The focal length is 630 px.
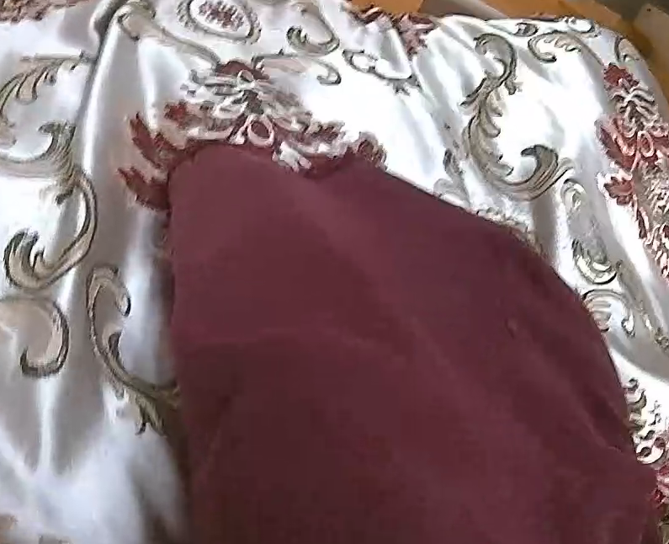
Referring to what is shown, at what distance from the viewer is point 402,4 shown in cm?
56.7

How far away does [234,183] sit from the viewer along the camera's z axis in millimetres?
280

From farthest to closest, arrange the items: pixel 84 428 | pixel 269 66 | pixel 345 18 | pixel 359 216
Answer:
pixel 345 18 → pixel 269 66 → pixel 359 216 → pixel 84 428

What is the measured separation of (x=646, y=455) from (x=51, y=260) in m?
0.321

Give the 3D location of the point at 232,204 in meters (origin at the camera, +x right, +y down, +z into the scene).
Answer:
(-0.043, -0.030, 0.267)

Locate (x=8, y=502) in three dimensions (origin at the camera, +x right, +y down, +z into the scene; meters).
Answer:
(-0.102, 0.069, 0.168)

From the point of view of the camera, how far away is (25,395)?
19.9 centimetres

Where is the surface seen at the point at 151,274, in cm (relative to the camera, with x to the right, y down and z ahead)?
(-7.9, 0.0, 26.6)

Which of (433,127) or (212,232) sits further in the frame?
(433,127)

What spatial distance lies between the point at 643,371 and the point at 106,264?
0.302m

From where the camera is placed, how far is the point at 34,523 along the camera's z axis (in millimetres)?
166

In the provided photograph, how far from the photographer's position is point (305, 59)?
44.4 cm

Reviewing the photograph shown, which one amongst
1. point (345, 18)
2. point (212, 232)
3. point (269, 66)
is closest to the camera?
point (212, 232)

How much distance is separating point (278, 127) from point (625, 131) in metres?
0.297

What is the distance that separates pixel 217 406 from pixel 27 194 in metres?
0.147

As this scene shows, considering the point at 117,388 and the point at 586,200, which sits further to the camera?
the point at 586,200

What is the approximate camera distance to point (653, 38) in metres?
0.645

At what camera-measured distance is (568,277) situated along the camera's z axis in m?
0.380

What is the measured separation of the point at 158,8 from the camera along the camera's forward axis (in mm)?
417

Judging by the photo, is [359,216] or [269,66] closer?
[359,216]

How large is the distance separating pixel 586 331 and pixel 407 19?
340 millimetres

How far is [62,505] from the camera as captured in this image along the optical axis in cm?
17.6

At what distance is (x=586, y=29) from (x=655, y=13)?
22.3 centimetres
